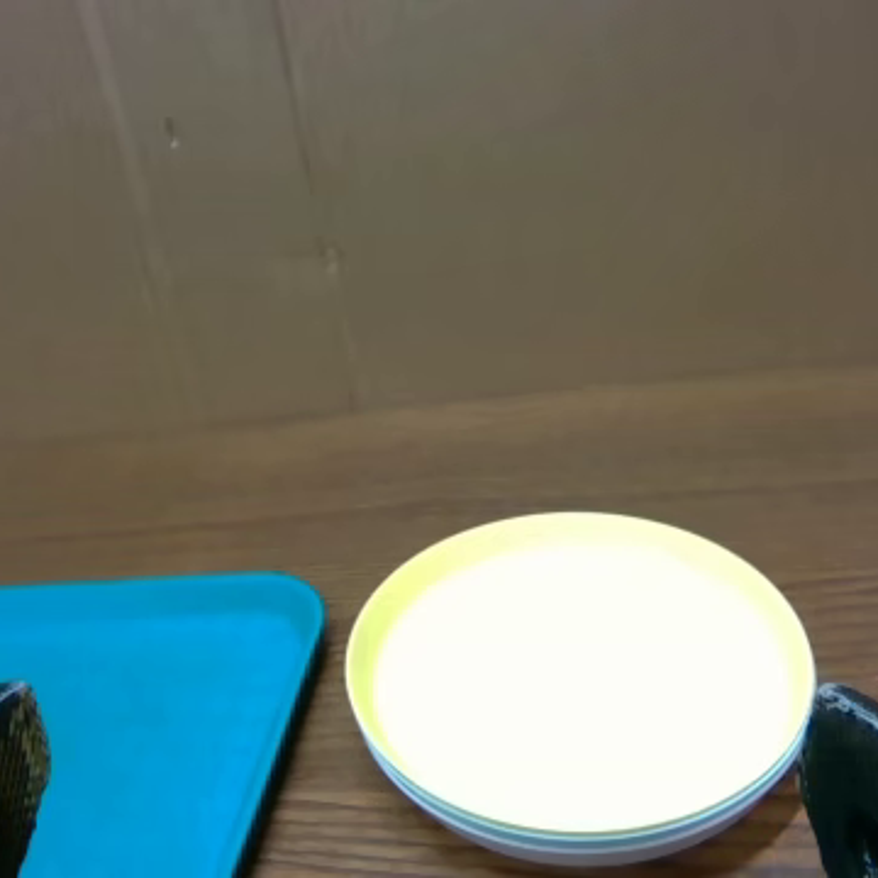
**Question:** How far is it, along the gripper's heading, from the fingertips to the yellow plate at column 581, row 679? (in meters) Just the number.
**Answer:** 0.185

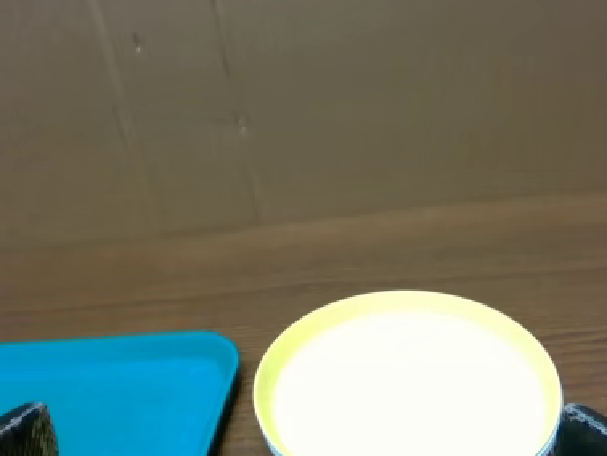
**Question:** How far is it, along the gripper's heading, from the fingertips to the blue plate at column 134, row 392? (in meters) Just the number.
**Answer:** 0.239

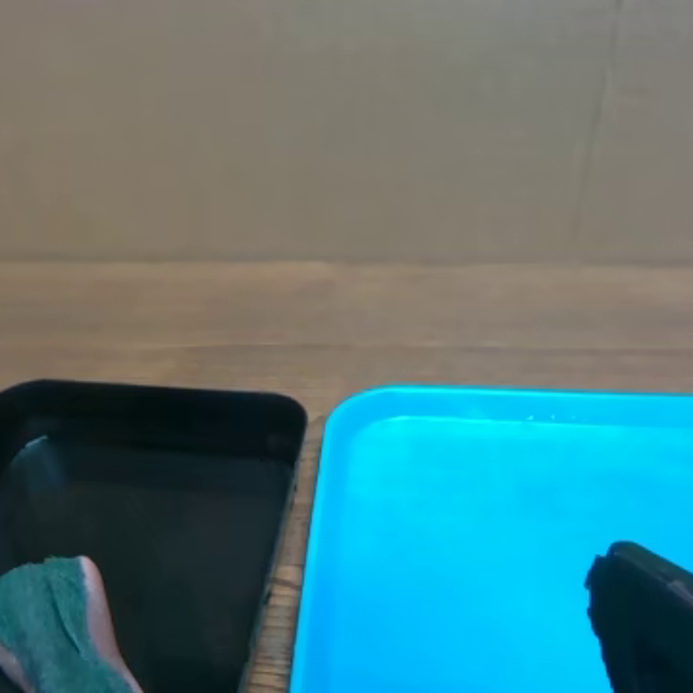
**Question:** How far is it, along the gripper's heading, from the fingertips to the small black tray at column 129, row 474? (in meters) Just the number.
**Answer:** 0.219

